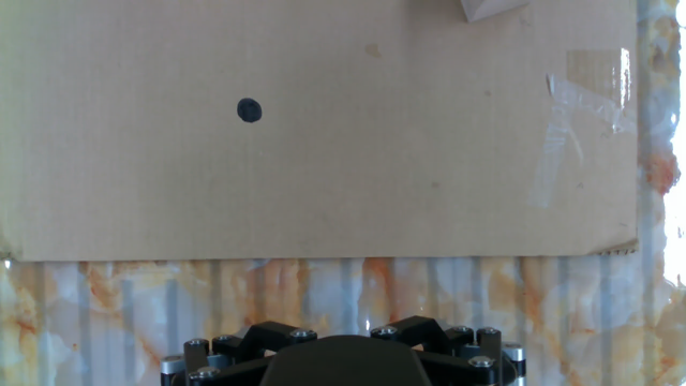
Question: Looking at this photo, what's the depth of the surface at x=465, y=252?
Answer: Estimated at 44.4 cm.

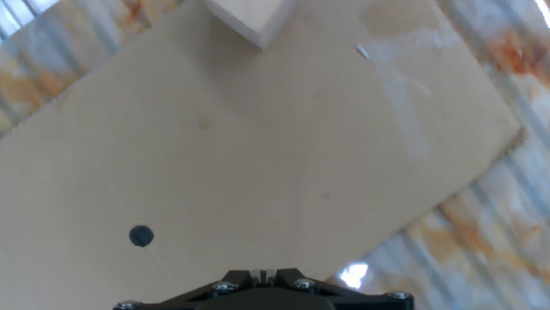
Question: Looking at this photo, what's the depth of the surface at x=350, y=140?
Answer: Estimated at 43.8 cm.

